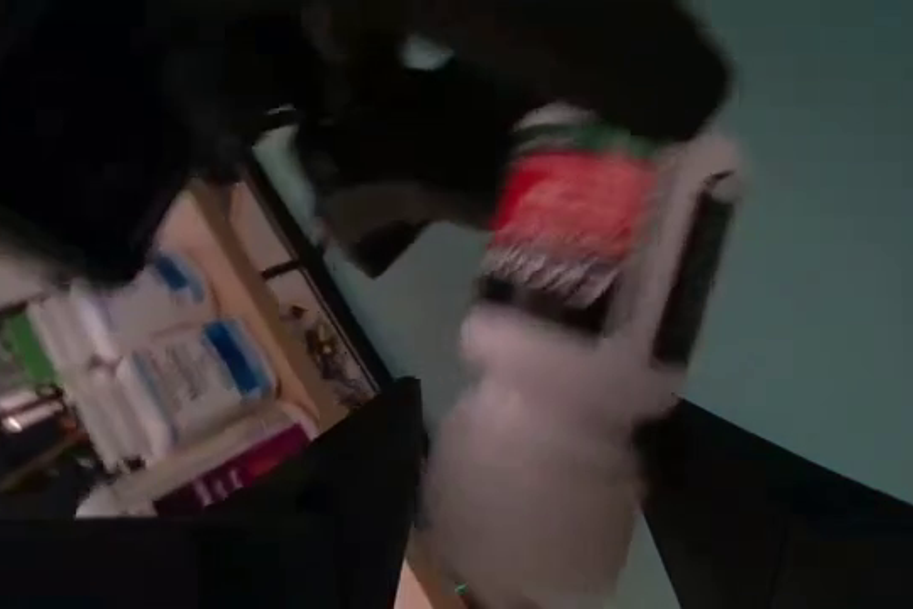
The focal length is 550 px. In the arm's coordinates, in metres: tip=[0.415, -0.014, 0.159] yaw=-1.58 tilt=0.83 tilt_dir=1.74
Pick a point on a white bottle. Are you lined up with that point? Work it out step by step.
White bottle: pixel (579, 330)
Where the gripper would land if lowered straight down: (812, 224)
Offset right in the image ≈ 0.022 m (as if seen from straight overhead; perspective puts the point's pixel left of the landing spot)
Offset up in the image ≈ 0.031 m (as if seen from straight overhead; perspective puts the point's pixel below the landing spot)
Image right, in the arm's axes = (cos(yaw), sin(yaw)) = (cos(-1.58), sin(-1.58)) = (-0.009, -1.000)
Image up, in the arm's axes = (-sin(yaw), cos(yaw)) = (1.000, -0.009)
Move = offset right · image right + offset up · image up = 0.022 · (-0.009, -1.000) + 0.031 · (1.000, -0.009) = (0.031, -0.022) m
Target = tip + move = (0.415, -0.014) + (0.031, -0.022) = (0.446, -0.036) m
Distance to move = √(0.031² + (-0.022)²) = 0.038 m
Lined up (within 0.02 m)? 0.038 ≥ 0.02, so no
